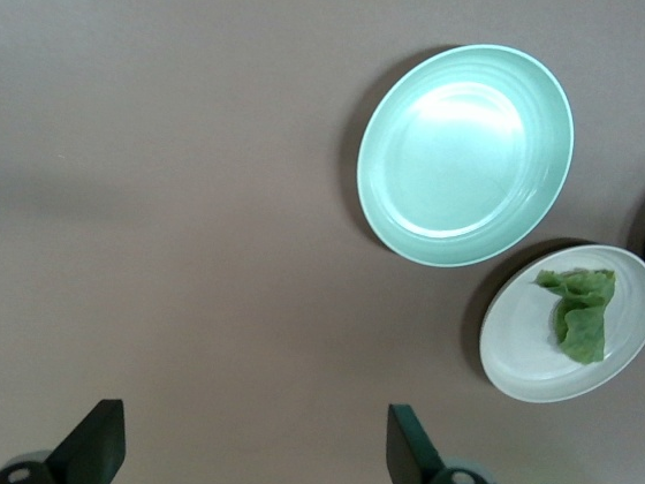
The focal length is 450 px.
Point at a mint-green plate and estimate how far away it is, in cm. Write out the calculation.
Location: (467, 148)
Endpoints: (412, 260), (517, 51)
Span in pixels = √((517 - 412)² + (260 - 51)²) = 234 px
Actual span ≈ 19.8 cm
Distance = focal length · actual span / span in pixels = 450 · 19.8 / 234 = 38.1 cm
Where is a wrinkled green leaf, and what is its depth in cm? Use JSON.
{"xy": [586, 290], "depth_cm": 46.9}
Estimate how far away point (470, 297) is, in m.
0.485
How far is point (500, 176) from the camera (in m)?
0.427
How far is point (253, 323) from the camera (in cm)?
47.3
